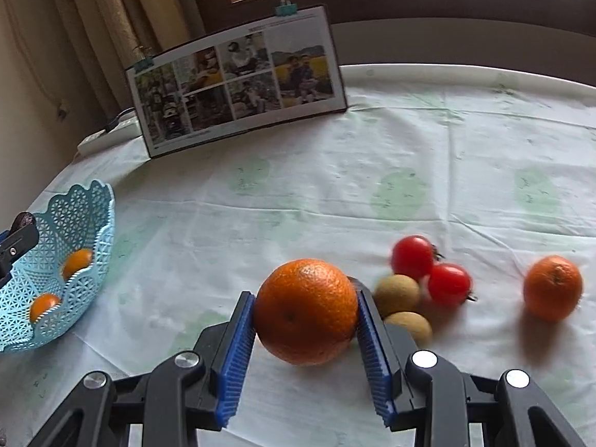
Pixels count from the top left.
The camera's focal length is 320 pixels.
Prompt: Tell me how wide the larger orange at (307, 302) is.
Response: 37 mm

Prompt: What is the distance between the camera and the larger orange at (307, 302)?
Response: 103 mm

